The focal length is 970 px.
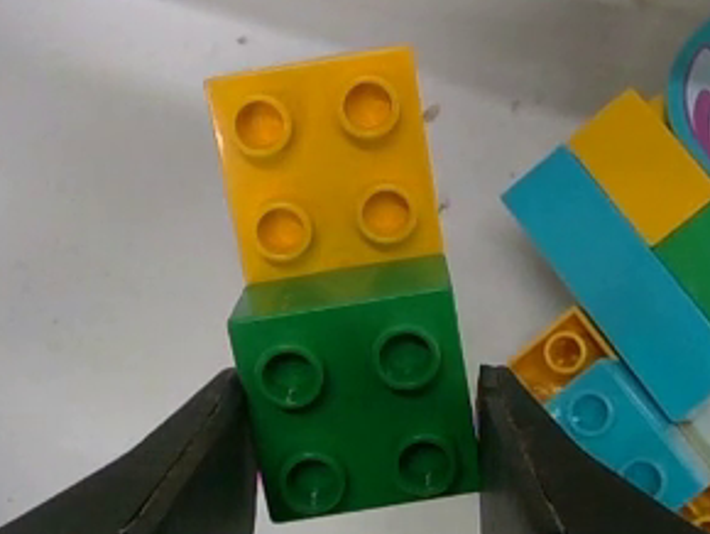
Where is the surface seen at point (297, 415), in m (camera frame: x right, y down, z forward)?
(-0.008, 0.020, 0.134)

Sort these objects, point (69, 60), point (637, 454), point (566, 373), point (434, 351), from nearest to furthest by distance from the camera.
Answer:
1. point (434, 351)
2. point (637, 454)
3. point (566, 373)
4. point (69, 60)

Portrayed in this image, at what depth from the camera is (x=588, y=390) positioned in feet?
0.609

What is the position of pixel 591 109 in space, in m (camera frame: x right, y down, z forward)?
(0.061, -0.040, 0.245)

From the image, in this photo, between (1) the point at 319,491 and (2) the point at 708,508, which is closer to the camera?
(1) the point at 319,491

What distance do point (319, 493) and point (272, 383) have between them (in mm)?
17

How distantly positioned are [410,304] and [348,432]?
20 mm

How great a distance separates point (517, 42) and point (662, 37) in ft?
0.125

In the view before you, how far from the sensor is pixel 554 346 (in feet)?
0.691

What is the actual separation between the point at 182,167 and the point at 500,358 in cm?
11.9

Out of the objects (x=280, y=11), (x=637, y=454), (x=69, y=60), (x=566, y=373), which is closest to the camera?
(x=637, y=454)

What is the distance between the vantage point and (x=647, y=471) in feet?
0.594

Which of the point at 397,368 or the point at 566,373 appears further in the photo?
the point at 566,373

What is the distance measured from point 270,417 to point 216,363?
6.15 inches

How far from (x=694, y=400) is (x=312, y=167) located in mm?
100

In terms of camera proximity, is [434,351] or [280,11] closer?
[434,351]

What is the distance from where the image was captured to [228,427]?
12.1 centimetres

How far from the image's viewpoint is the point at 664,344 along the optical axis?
0.653 feet

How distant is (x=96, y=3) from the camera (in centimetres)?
32.9

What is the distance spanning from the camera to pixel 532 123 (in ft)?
0.827

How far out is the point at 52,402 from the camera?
0.314m

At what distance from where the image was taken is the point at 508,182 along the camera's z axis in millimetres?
253

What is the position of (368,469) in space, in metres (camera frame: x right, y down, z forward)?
(0.002, 0.028, 0.135)
